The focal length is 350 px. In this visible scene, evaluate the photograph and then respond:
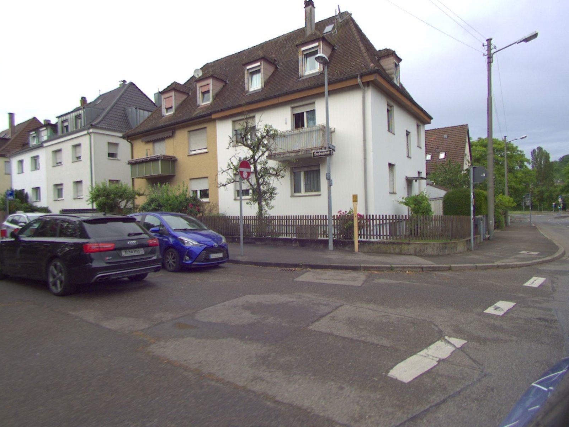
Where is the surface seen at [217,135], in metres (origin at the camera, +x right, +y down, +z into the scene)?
(-3.83, -4.30, 19.93)

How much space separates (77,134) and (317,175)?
877 inches

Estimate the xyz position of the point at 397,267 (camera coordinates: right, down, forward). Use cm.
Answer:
(289, 134, 937)

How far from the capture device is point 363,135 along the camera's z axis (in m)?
15.4

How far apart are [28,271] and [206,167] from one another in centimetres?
1430

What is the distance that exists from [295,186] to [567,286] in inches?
465

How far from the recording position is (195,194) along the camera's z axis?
2177cm

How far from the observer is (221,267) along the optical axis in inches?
371

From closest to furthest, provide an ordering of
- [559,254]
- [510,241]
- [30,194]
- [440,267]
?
[440,267] < [559,254] < [510,241] < [30,194]

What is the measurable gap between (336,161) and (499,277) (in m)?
8.81

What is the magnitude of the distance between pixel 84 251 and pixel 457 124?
47.6 metres

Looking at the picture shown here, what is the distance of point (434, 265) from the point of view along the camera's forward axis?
946cm

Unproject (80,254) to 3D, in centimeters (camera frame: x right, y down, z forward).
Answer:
(-349, 69, 583)

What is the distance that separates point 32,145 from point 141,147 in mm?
20177

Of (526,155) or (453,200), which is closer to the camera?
(453,200)

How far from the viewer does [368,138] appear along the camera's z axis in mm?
15252

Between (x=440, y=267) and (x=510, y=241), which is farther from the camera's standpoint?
(x=510, y=241)

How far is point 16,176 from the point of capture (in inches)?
1411

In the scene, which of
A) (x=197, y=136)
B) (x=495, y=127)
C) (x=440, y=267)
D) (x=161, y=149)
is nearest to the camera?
(x=440, y=267)

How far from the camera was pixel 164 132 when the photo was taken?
2231 centimetres

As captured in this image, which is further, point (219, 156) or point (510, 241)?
point (219, 156)

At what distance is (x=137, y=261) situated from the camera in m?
6.41

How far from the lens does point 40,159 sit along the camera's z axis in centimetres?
3259
